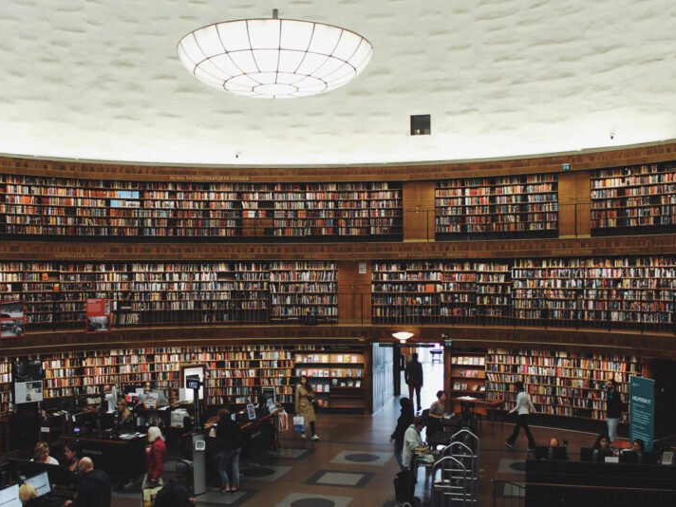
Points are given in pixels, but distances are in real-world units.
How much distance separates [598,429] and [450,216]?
5403 millimetres

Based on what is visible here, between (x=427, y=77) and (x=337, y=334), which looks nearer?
(x=427, y=77)

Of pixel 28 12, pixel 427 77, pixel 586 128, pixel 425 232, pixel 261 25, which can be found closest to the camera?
pixel 261 25

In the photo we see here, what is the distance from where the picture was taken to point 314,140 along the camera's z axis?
13.3 m

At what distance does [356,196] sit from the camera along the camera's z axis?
1496 centimetres

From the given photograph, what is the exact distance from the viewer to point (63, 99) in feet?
33.7

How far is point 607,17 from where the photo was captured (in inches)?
293

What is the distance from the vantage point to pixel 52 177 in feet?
43.8

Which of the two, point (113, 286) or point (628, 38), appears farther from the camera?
point (113, 286)

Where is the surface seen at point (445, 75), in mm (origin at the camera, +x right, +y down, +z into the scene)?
(1597, -2639, 9411)

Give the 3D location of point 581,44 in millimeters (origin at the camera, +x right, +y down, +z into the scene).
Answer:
(3147, -2706, 8219)

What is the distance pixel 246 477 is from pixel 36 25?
689 cm

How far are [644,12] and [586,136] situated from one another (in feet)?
18.5

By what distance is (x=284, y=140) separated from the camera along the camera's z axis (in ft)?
43.6

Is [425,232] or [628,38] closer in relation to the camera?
[628,38]

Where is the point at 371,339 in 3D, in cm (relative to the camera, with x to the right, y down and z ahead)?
(74, 190, 1401)

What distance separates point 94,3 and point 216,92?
3.31 metres

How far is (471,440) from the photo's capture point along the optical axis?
10047 mm

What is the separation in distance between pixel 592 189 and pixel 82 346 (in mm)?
11077

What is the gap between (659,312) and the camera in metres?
12.3

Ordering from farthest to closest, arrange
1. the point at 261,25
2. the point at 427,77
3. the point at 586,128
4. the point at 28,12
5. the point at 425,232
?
the point at 425,232
the point at 586,128
the point at 427,77
the point at 28,12
the point at 261,25

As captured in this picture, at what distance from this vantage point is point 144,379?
14.0 metres

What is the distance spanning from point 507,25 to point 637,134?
20.5 feet
